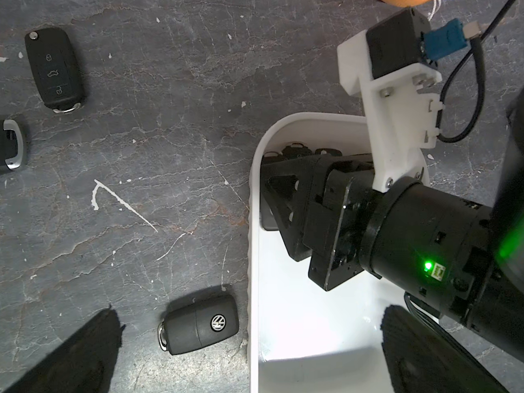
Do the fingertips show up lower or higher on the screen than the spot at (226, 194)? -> lower
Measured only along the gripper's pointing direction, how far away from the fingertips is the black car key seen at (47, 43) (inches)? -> approximately 7.5 inches
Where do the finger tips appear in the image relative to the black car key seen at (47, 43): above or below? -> below
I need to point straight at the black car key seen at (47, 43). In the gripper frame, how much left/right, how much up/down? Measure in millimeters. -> left by 174 millimeters / up by 75 millimeters
